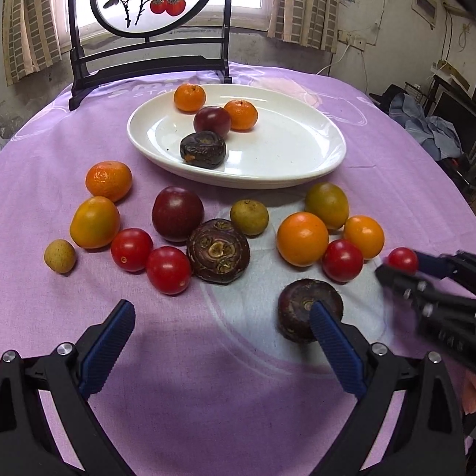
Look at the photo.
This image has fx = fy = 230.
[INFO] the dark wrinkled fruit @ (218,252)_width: 3.9 cm
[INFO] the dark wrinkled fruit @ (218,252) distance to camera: 14.1 cm
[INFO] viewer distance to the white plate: 24.6 cm
